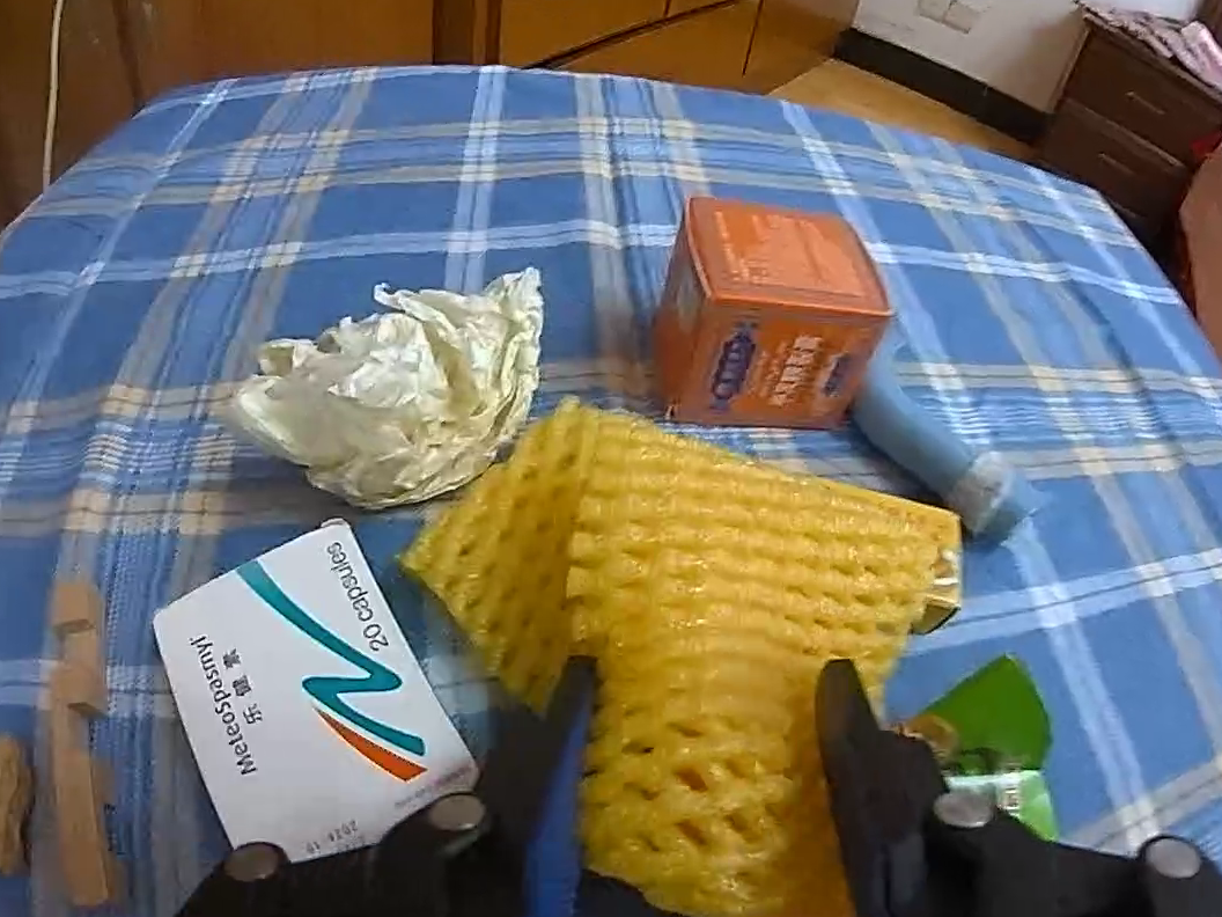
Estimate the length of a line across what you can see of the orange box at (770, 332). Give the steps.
Actual size ≈ 5.8 cm
Endpoints: (758, 424), (788, 209)
Apparent size = sqrt((788 - 758)^2 + (424 - 209)^2) = 217 px
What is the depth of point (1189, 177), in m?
1.368
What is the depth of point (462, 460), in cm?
14.8
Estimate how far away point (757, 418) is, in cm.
18.9
